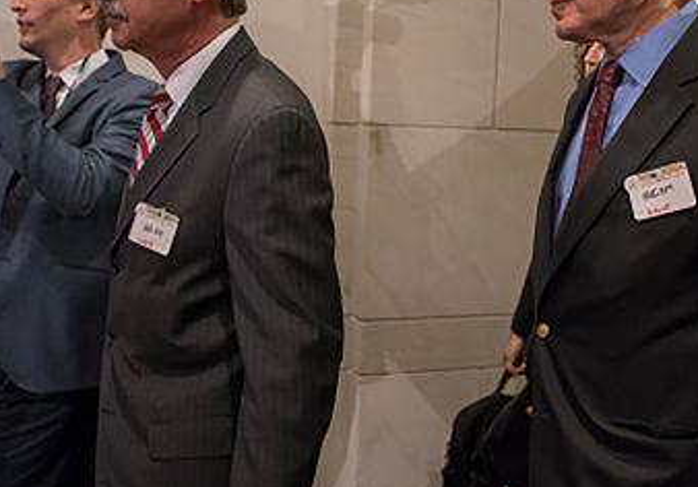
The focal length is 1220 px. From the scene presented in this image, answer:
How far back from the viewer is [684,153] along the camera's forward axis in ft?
5.02

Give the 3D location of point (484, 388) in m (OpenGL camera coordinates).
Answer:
(0.37, -0.40, -3.35)

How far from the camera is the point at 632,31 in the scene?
5.51 feet

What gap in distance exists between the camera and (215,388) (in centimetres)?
180

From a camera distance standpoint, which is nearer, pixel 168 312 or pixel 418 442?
pixel 168 312

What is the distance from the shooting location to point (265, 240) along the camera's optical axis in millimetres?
1730

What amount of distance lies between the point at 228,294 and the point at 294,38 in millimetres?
1485

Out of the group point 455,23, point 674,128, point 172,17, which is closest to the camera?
point 674,128

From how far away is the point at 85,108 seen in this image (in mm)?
2533

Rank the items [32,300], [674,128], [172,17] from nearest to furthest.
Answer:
[674,128], [172,17], [32,300]

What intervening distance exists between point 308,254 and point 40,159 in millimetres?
713

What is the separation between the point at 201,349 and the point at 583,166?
61 centimetres

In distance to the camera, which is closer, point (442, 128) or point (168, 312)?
point (168, 312)

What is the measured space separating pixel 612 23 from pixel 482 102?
1.57 metres

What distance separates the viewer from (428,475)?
3.29m

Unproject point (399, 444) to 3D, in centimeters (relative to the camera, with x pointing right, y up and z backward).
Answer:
(14, -54, -325)

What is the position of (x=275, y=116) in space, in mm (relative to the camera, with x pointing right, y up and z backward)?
(-104, 182, -1778)

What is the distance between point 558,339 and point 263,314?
1.37 feet

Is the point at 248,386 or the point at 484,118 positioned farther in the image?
the point at 484,118

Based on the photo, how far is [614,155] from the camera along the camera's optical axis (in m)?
1.60

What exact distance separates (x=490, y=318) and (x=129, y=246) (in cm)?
163

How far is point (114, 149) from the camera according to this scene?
2426 mm

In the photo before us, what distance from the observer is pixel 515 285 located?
3352 millimetres
